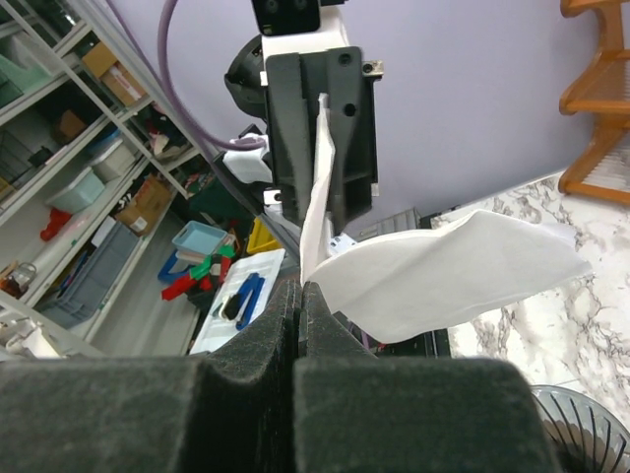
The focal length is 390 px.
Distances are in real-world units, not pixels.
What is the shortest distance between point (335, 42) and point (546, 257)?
0.577ft

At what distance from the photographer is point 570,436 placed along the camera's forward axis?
315 mm

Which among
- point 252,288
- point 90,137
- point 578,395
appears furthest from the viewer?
point 90,137

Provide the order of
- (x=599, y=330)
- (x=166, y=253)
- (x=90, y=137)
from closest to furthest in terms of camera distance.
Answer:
(x=599, y=330) → (x=90, y=137) → (x=166, y=253)

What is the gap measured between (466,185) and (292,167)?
691mm

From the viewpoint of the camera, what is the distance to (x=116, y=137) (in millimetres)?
2425

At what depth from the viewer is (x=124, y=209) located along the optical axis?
7.458 ft

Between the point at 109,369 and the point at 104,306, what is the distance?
2.234m

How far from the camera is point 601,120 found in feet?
2.146

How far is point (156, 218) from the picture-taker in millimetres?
2442

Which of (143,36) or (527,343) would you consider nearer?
(527,343)

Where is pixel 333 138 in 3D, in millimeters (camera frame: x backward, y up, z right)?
(-212, 55, 8)

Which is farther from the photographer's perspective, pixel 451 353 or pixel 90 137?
pixel 90 137

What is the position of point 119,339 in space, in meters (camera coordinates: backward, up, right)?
(-2.291, -0.599, -1.187)

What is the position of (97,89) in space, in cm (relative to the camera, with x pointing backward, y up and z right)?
(-222.5, 87.4, -128.3)

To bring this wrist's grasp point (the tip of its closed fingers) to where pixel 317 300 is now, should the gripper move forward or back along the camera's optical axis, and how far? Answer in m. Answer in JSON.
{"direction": "back", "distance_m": 0.032}

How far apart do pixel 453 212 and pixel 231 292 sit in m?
0.580

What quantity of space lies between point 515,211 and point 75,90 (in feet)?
8.196

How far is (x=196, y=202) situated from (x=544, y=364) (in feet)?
7.769

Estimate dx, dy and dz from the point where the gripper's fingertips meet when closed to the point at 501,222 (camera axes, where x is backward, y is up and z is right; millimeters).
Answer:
(-18, 27, 86)

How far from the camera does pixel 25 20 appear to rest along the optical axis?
1938 mm

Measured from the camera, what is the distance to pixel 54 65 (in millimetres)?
2106

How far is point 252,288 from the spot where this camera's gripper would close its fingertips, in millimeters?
839

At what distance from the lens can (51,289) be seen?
1.868 metres

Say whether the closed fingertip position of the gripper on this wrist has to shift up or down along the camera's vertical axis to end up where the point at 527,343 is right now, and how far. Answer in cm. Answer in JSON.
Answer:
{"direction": "down", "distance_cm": 12.8}

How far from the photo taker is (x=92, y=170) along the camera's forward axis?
2.320 meters
